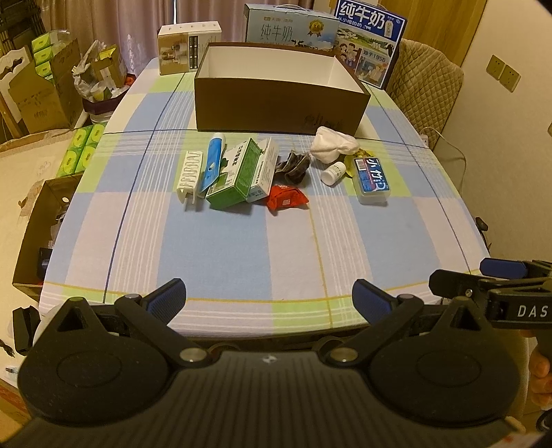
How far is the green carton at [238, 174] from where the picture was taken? 35.0 cm
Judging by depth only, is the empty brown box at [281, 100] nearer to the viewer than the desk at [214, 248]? nope
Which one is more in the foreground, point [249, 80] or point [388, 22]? point [249, 80]
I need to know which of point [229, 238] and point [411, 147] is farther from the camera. point [411, 147]
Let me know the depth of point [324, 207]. 41.1 cm
